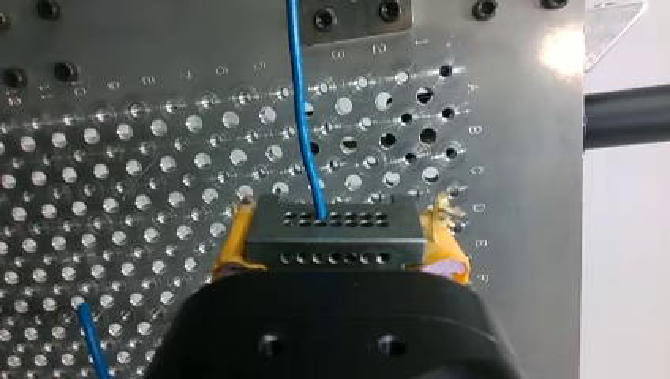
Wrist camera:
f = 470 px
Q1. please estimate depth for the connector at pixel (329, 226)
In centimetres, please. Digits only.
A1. 12.2

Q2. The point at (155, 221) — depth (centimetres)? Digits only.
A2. 27.6

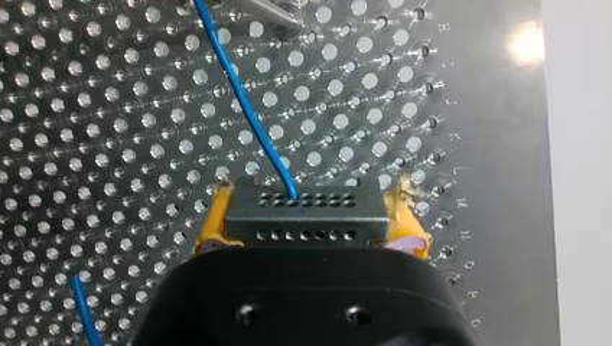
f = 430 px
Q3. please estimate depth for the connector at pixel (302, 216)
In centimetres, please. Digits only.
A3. 11.6

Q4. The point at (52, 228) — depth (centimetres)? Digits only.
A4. 30.9

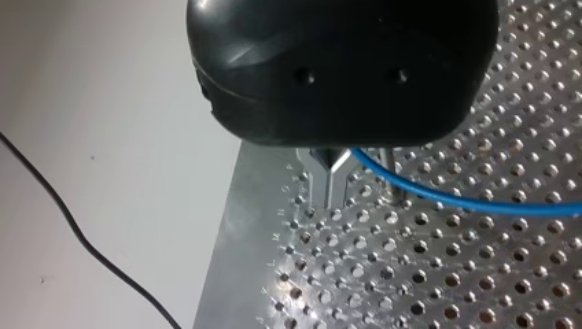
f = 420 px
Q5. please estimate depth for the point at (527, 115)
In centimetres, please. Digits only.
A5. 30.5

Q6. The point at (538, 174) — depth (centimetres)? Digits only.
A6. 28.4

